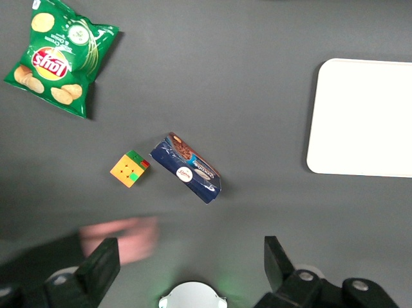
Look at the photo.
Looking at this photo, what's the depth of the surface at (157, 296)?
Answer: 0.669 m
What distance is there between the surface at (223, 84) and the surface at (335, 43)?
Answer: 0.236 m
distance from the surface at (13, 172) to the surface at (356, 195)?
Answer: 0.803 m
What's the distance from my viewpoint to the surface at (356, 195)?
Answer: 0.591 m
